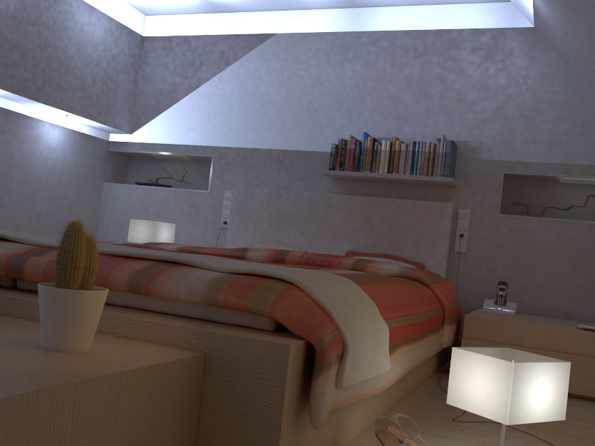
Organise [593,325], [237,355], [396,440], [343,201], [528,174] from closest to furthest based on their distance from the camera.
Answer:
1. [237,355]
2. [396,440]
3. [593,325]
4. [528,174]
5. [343,201]

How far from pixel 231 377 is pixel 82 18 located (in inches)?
157

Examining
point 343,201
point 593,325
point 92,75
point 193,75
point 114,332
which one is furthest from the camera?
point 193,75

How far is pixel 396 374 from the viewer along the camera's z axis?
82.8 inches

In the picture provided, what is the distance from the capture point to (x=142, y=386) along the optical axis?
1247mm

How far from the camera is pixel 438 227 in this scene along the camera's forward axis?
165 inches

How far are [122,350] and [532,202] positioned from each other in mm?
3619

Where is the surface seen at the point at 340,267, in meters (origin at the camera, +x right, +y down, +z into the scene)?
(0.23, 0.24, 3.36)

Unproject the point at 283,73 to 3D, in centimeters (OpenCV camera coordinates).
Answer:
(-11, -114, 483)

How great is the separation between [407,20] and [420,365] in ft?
8.64

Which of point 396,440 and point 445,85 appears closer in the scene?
point 396,440

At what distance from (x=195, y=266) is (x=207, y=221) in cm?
324

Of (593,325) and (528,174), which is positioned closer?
(593,325)

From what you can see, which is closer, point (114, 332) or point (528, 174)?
point (114, 332)

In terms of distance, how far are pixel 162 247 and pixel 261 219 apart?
1.07 metres

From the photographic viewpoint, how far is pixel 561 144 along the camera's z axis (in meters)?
4.05

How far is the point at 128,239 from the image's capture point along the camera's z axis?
4.58m

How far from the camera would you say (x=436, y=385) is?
9.81 feet

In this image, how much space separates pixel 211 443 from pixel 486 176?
10.6 feet

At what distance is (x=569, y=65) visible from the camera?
407cm

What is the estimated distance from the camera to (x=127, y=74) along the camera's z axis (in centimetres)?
519

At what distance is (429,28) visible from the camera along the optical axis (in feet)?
14.6

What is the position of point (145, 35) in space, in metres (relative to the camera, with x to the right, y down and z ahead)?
(-1.28, -1.57, 5.34)
